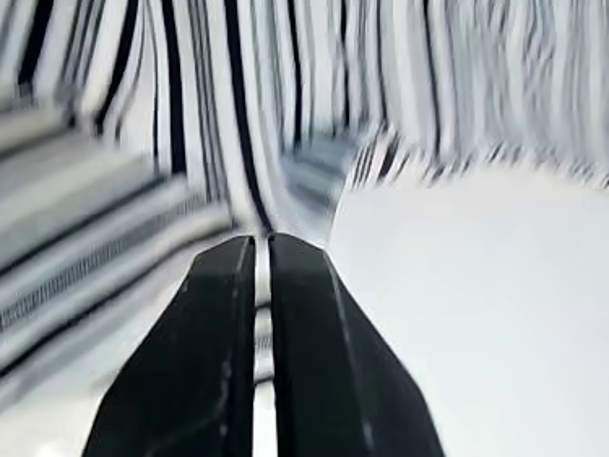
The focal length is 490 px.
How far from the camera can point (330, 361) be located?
0.205 feet

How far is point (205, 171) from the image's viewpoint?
13.5 cm

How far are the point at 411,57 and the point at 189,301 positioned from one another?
0.508 ft

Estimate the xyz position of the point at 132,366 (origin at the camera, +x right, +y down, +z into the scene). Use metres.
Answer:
(-0.022, 0.018, 0.063)

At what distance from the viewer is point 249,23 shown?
0.466ft

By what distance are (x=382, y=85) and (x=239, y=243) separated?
116 mm

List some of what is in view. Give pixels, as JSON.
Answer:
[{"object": "striped cloth", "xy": [298, 165]}]

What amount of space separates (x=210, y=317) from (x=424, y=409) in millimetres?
31

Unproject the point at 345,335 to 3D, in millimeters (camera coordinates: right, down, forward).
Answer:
(5, 14, 66)

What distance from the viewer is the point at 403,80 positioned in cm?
19.1

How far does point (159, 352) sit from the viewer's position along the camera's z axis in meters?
0.064

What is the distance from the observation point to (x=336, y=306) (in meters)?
0.071

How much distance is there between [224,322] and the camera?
0.068 metres

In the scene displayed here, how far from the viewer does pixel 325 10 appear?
16.3 cm
